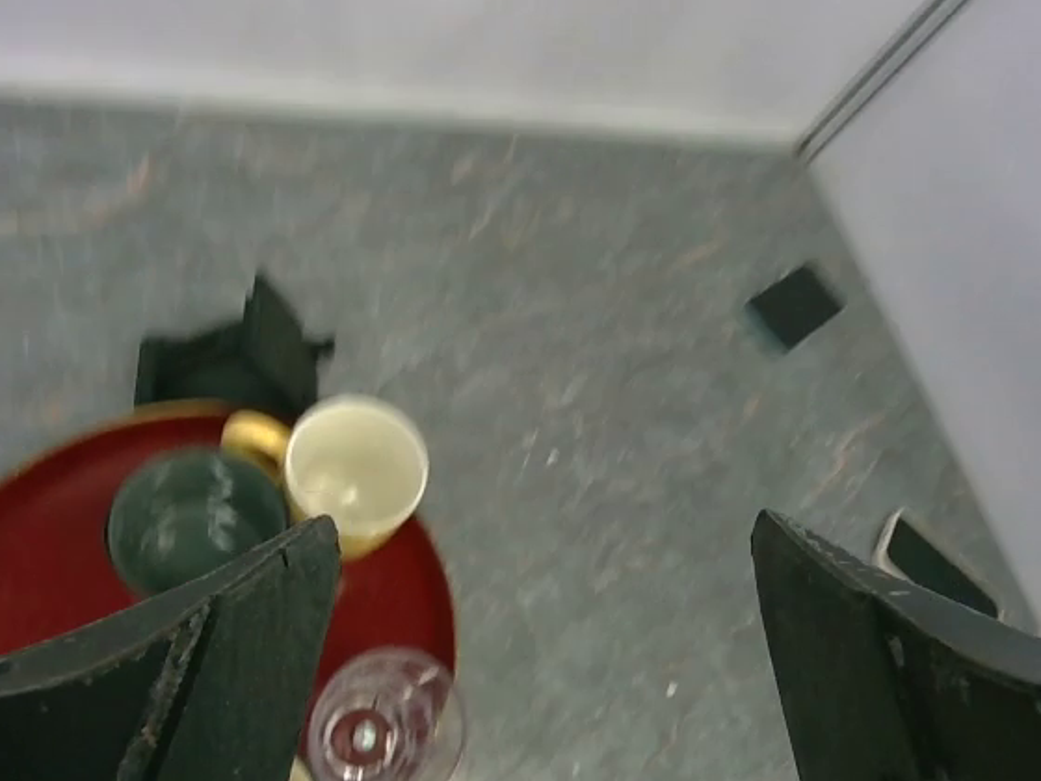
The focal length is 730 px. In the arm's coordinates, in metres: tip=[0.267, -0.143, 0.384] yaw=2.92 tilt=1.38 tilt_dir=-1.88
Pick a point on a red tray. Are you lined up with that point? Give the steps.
Red tray: at (23, 497)
Spot straight below the gripper: (336, 707)
Offset right in the picture ~ -0.190 m
Offset up in the picture ~ 0.115 m
Picture right, in the arm's axes = (cos(yaw), sin(yaw)) = (cos(2.92), sin(2.92)) = (-0.976, 0.220)
Picture up, in the arm's axes = (-sin(yaw), cos(yaw)) = (-0.220, -0.976)
Move = offset right * picture right + offset up * picture up = -0.190 * (-0.976, 0.220) + 0.115 * (-0.220, -0.976) = (0.160, -0.154) m
Goal = tip + move = (0.267, -0.143) + (0.160, -0.154) = (0.427, -0.297) m
Distance to move = sqrt(0.160**2 + (-0.154)**2) = 0.222 m
Lined up (within 0.02 m)? 0.222 >= 0.02, so no
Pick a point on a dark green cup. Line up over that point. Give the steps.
Dark green cup: at (190, 516)
Spot straight below the gripper: (336, 707)
Offset right in the picture ~ -0.096 m
Offset up in the picture ~ 0.107 m
Picture right, in the arm's axes = (cos(yaw), sin(yaw)) = (cos(2.92), sin(2.92)) = (-0.976, 0.220)
Picture up, in the arm's axes = (-sin(yaw), cos(yaw)) = (-0.220, -0.976)
Move = offset right * picture right + offset up * picture up = -0.096 * (-0.976, 0.220) + 0.107 * (-0.220, -0.976) = (0.070, -0.126) m
Goal = tip + move = (0.267, -0.143) + (0.070, -0.126) = (0.337, -0.269) m
Distance to move = sqrt(0.070**2 + (-0.126)**2) = 0.144 m
Lined up already (within 0.02 m)? 0.144 >= 0.02, so no
